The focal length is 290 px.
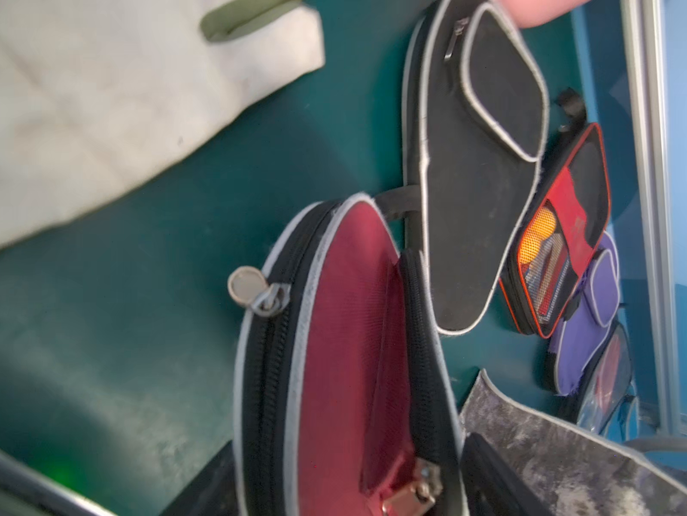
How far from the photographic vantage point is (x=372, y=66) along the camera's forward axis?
0.741ft

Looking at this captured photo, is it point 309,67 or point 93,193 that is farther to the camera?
point 309,67

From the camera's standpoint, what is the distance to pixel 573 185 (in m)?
0.362

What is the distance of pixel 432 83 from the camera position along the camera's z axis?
0.217 meters

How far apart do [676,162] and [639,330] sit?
13.34 inches

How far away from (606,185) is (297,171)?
487mm

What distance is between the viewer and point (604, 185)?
42.3 cm

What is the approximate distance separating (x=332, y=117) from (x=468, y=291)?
0.179 metres

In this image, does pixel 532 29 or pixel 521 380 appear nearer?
pixel 532 29

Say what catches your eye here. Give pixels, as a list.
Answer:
- maroon paddle cover [347,349]

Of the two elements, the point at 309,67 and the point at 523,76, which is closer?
the point at 309,67

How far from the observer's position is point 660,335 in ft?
1.824

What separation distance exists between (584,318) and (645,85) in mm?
317

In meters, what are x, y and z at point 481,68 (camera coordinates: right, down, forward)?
(0.111, -0.140, 0.234)

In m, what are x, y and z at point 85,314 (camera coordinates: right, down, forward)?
(-0.127, 0.026, 0.145)

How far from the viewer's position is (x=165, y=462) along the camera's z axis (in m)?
0.164

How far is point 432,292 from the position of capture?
0.236 meters

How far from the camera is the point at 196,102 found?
0.155 metres
